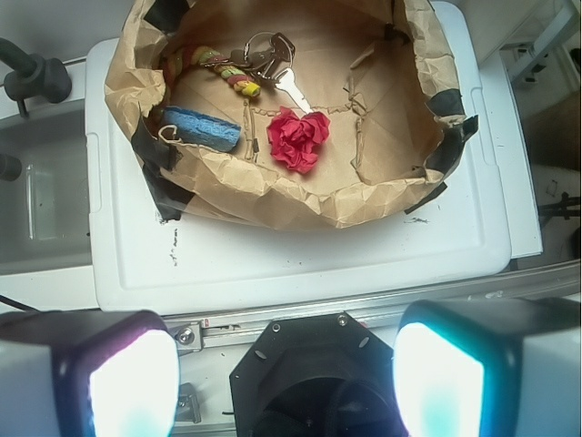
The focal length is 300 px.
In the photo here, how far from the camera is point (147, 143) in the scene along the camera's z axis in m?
0.198

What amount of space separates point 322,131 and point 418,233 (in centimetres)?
13.7

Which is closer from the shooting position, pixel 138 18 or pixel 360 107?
pixel 138 18

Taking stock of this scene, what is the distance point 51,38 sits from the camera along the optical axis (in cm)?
30.4

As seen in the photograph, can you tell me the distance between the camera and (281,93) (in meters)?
0.305

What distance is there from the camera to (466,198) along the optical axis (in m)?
0.293

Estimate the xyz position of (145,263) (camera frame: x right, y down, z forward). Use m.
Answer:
(-0.132, 0.041, 0.297)

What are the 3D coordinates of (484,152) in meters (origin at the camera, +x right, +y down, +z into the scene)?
(0.211, -0.071, 0.292)

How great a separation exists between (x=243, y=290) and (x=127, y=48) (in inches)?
8.72

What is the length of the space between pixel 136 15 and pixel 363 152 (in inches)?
8.78

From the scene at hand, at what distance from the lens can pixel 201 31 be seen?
0.958 ft

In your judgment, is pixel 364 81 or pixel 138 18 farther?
pixel 364 81

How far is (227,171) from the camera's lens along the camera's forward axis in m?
0.191

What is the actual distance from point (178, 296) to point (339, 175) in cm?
19.8

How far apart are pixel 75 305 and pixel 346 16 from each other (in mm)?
428

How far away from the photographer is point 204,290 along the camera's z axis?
0.292m

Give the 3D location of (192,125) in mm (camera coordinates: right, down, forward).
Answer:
(-76, -88, 267)

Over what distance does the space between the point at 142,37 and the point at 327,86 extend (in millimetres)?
178

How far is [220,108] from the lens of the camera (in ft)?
1.005

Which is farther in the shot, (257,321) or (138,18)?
(257,321)

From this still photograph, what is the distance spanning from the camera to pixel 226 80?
11.90 inches
